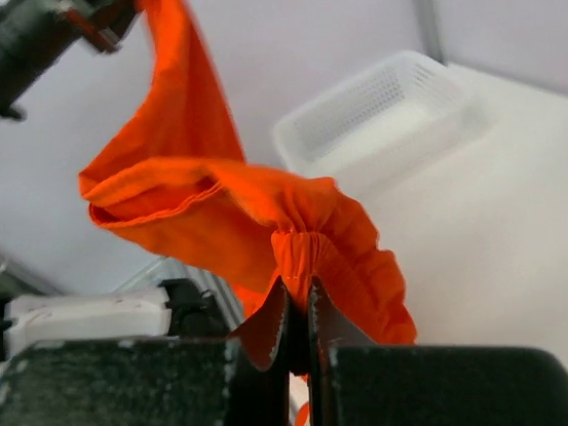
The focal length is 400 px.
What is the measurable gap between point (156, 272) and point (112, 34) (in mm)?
601

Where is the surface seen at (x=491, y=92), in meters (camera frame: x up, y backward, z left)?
(0.251, -0.809, -0.432)

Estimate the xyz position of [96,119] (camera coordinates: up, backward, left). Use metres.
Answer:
(0.167, -0.725, 0.339)

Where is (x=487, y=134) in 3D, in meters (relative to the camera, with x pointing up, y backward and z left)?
(0.150, -0.743, -0.389)

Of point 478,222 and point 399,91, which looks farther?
point 399,91

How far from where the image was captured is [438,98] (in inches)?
31.41

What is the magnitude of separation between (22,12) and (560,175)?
2.421 feet

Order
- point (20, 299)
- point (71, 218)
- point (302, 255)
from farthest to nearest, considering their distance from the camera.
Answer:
point (71, 218), point (20, 299), point (302, 255)

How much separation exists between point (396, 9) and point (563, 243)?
0.62 meters

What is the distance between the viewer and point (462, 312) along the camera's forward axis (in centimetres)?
54.7

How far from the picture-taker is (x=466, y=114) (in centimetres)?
71.7

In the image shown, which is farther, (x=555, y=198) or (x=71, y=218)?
(x=71, y=218)

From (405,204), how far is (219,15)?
0.48 metres

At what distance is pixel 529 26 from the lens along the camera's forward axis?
26.74 inches

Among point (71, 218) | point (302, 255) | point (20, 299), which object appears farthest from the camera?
point (71, 218)

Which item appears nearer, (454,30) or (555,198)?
(555,198)

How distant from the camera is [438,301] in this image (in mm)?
574

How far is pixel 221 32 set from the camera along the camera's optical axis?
748 mm

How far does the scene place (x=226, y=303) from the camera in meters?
0.75

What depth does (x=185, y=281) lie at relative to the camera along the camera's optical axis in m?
0.64

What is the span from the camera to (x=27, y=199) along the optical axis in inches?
29.16

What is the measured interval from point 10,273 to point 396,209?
0.75 meters

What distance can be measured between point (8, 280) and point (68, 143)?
0.30 m
